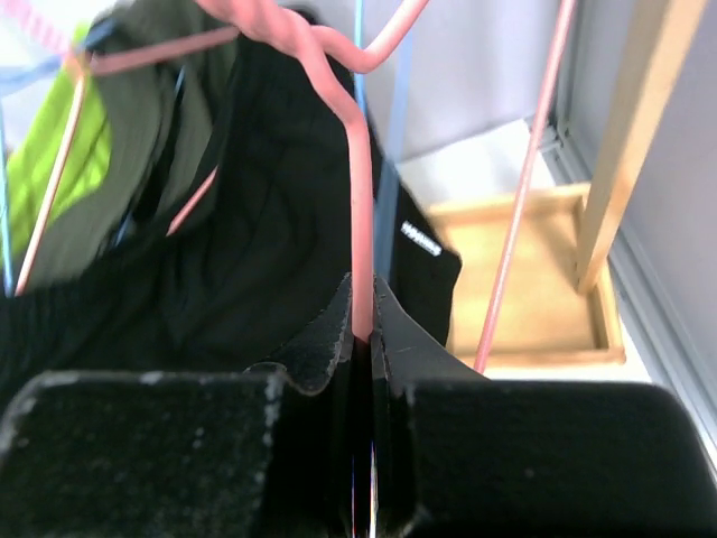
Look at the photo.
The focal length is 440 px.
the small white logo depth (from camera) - 561 mm.
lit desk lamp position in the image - No lit desk lamp in view.
